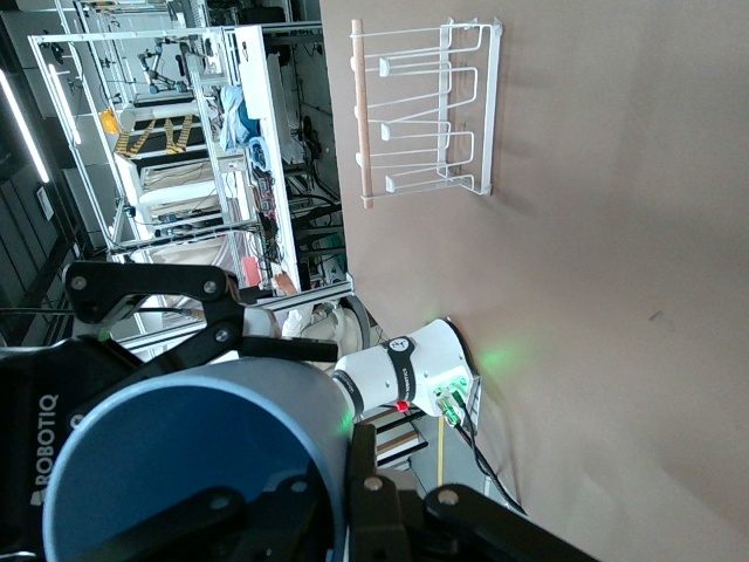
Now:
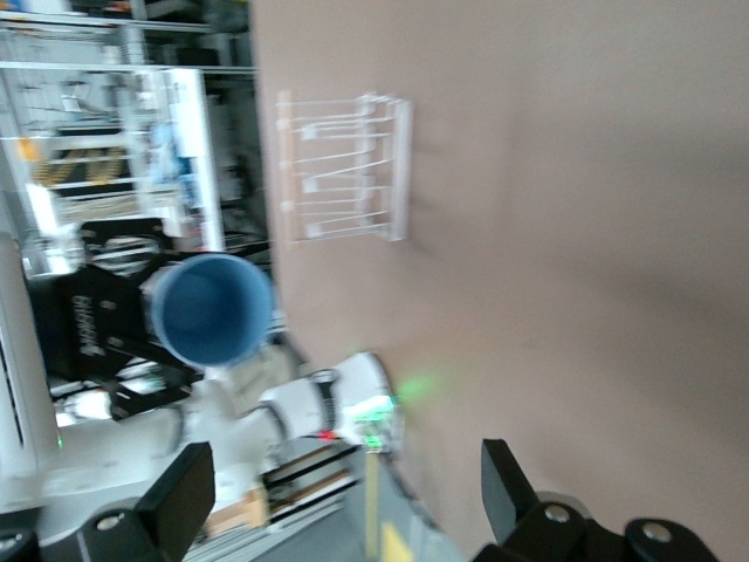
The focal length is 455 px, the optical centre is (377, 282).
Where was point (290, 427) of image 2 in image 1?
[365, 398]
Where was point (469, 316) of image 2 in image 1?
[573, 280]
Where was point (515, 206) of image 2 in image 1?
[645, 142]
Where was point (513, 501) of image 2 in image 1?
on the gripper
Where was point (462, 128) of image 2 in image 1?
[573, 48]
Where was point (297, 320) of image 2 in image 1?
[367, 284]
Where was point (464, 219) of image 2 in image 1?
[570, 164]
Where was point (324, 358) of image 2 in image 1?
[396, 325]
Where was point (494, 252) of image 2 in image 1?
[611, 202]
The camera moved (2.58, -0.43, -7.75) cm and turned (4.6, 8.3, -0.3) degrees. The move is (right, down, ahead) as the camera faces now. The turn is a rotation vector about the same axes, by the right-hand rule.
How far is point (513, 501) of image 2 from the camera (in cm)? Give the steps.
Match in image 1: it moves with the camera, so can't triangulate
Depth by eye ≈ 11.3 cm
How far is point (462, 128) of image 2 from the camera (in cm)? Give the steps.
Match in image 1: (573, 48)
Lens distortion: small
Corrected for the turn = (573, 48) rotated by (-4.6, -8.3, 0.3) degrees = (495, 103)
Parallax in x = 495 − 462 = 33 px
Pixels from centre = 495 − 377 = 118 px
Depth = (focal length × move right − pixels from centre × move ahead) ÷ parallax = (455 × 2.58 − 118 × (-7.75)) ÷ 33 = (1173.9 − (-914.5)) ÷ 33 = 2088.4 ÷ 33 = 63.3 cm
